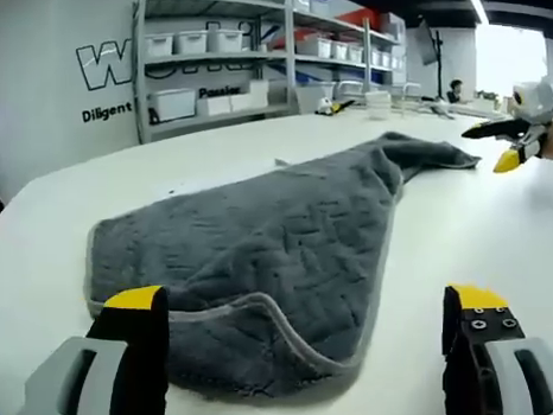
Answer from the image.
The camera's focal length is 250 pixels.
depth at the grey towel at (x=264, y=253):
8.4 inches
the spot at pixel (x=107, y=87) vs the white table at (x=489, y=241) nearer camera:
the white table at (x=489, y=241)
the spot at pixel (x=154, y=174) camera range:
19.1 inches
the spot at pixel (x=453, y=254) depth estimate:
7.8 inches
